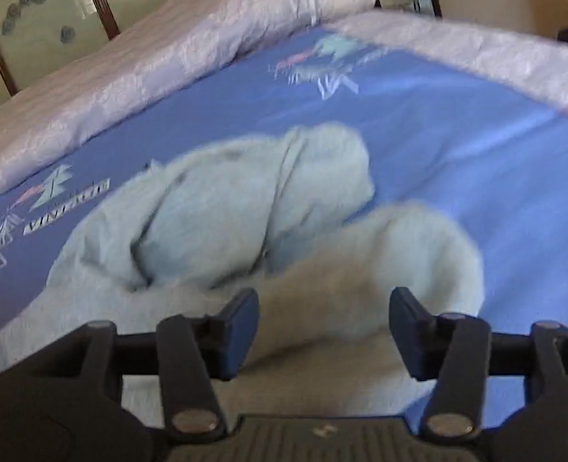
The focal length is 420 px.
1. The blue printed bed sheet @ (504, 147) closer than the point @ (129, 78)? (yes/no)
yes
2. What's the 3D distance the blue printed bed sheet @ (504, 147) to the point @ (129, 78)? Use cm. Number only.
71.8
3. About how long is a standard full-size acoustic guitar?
A full-size acoustic guitar is about one metre long.
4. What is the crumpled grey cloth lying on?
A blue printed sheet
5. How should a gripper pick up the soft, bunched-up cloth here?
Close the jaws around a raised fold and lift slowly so the fabric doesn't slip or snag.
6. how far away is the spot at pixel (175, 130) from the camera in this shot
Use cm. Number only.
63.3
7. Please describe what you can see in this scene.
A crumpled light grey cloth lies in a loose heap on a blue sheet with small printed designs and lettering. Pale, patterned fabric runs along the far side of the sheet. The dark jaws of a gripper are open in the foreground.
